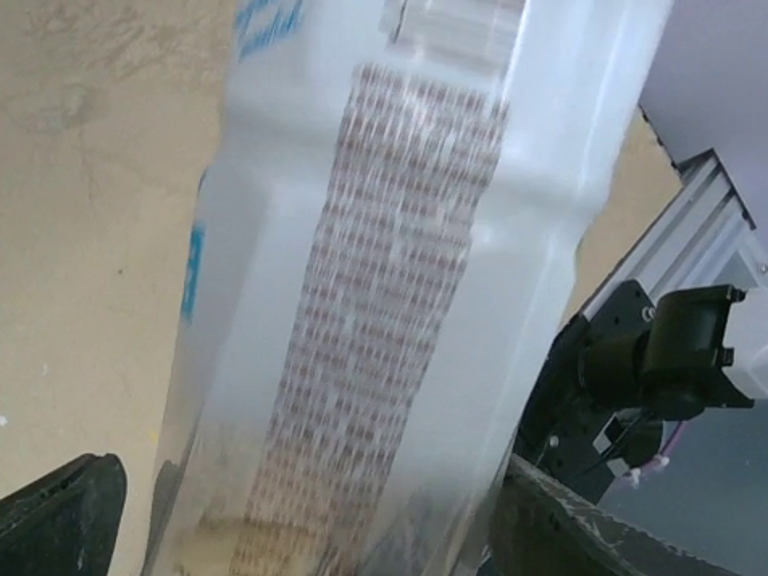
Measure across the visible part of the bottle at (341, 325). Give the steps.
Actual size ≈ 5.9 cm
Endpoints: (184, 294), (540, 365)
Size in the image = √((540 − 184)² + (365 − 294)²) = 363 px
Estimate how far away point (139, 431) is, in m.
0.431
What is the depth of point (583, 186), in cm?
10.1
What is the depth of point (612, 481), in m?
0.604
